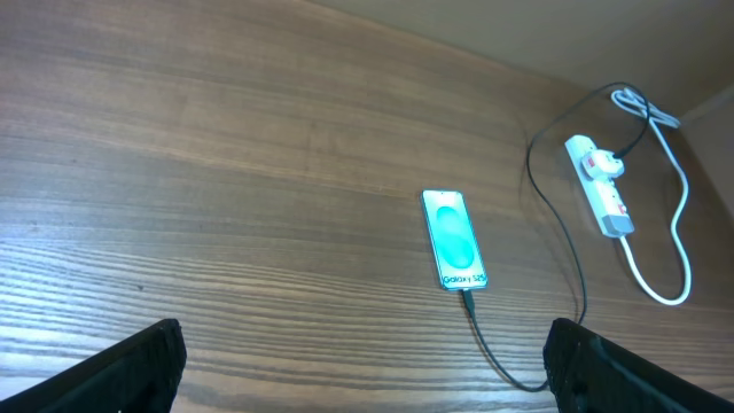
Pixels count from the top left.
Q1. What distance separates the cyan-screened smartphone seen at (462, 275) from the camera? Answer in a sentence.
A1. The range from the camera to the cyan-screened smartphone seen at (462, 275) is 48.6 cm.

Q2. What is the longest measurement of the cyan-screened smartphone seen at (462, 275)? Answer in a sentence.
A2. Based on the photo, the length of the cyan-screened smartphone seen at (462, 275) is estimated at 14.2 cm.

